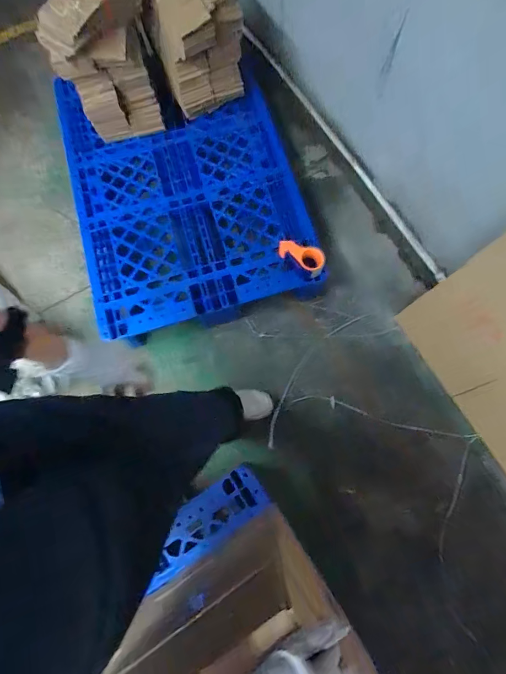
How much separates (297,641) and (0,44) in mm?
2569

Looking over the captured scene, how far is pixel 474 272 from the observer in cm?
115.9

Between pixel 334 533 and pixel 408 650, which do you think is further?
pixel 408 650

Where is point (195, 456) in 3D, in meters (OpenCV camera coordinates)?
(-0.113, 0.234, 0.721)

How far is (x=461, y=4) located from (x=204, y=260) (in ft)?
3.815

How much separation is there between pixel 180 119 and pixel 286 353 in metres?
0.989

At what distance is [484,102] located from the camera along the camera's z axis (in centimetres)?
128.5

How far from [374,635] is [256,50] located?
2300 millimetres

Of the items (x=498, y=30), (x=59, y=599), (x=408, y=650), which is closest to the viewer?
(x=59, y=599)

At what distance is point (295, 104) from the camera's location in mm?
1466

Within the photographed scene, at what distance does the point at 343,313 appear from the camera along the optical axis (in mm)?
1390

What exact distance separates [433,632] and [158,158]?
7.025 feet

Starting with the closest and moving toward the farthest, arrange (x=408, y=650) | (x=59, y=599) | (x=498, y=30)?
(x=59, y=599) → (x=498, y=30) → (x=408, y=650)

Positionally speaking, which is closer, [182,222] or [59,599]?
[59,599]

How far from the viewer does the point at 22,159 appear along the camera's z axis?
196.3cm

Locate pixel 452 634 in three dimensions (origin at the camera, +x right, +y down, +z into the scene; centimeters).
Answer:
(76.4, 114.1, 140.7)

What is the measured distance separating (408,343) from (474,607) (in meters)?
1.133

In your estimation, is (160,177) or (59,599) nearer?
(59,599)

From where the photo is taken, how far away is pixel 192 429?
0.729 meters

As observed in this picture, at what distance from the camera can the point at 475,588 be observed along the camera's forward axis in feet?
4.977

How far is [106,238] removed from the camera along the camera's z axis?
1.383 m

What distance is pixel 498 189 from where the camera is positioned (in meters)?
1.328

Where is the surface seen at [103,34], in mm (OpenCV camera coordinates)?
(-459, -930, 1126)
